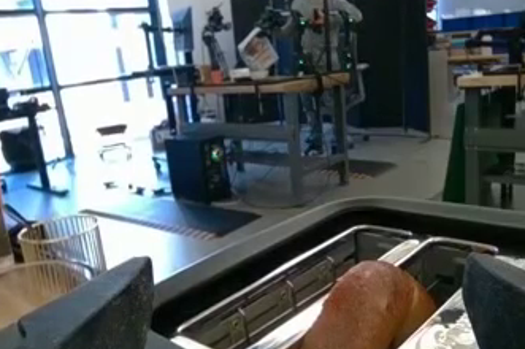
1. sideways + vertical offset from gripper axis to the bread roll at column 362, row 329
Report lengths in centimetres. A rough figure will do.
2 to the right, 5 down
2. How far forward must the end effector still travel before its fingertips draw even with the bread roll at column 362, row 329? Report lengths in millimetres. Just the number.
64
